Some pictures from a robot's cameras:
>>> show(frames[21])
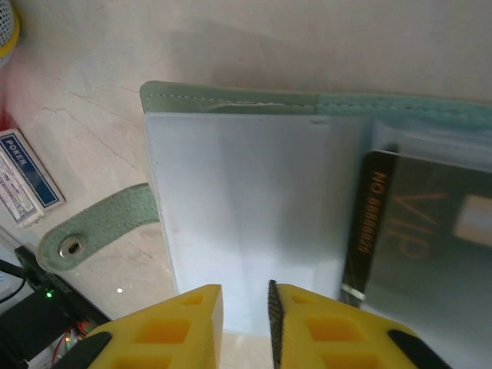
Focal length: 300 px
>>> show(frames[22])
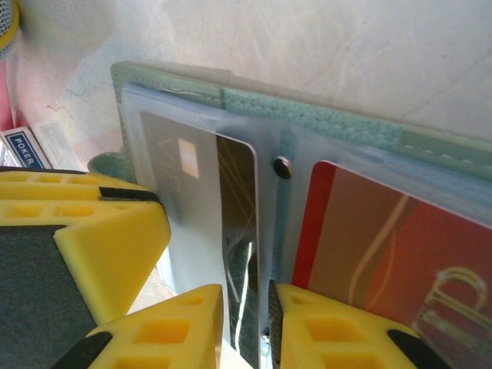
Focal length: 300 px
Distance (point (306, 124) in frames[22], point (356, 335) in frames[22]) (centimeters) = 4.6
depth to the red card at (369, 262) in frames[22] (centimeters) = 6.7
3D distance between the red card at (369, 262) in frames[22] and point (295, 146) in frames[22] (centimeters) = 3.1
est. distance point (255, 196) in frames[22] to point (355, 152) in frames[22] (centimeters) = 2.8
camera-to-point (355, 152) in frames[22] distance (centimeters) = 6.1
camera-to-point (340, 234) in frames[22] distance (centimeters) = 6.9
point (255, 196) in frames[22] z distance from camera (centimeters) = 7.9
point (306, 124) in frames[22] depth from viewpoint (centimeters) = 6.8
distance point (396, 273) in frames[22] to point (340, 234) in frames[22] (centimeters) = 1.4
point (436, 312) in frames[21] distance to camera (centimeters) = 8.3
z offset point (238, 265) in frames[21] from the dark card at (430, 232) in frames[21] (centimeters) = 3.6
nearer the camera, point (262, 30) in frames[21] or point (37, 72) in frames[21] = point (262, 30) in frames[21]
